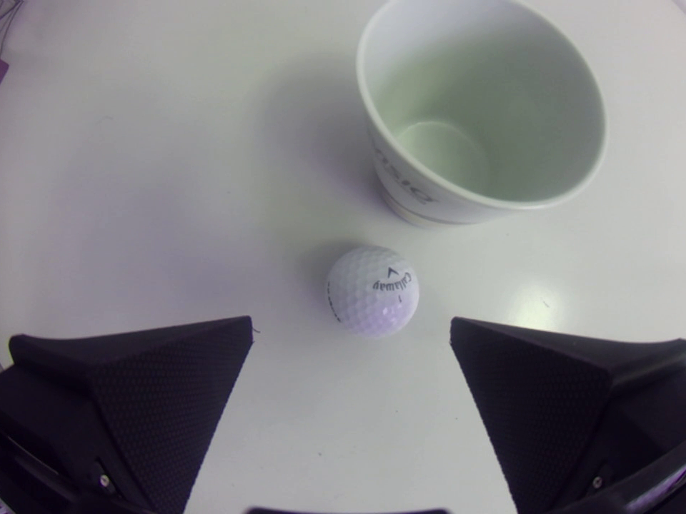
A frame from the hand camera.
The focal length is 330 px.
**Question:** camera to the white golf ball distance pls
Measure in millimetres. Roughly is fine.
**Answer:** 131 millimetres.

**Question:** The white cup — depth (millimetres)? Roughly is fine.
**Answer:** Roughly 142 millimetres from the viewpoint.

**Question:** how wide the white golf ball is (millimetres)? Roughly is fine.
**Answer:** It's about 40 millimetres across.

